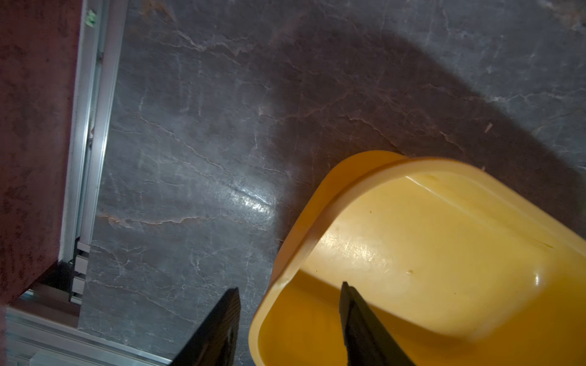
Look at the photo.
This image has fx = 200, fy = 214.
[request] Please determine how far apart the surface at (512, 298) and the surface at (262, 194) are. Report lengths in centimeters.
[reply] About 25.3 cm
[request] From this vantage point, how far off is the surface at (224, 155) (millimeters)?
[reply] About 150 mm
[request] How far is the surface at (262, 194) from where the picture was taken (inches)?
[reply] About 6.3 in
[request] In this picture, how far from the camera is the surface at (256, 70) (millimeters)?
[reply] About 131 mm
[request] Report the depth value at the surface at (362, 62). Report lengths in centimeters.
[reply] About 12.9 cm
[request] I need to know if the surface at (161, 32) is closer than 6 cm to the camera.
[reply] No
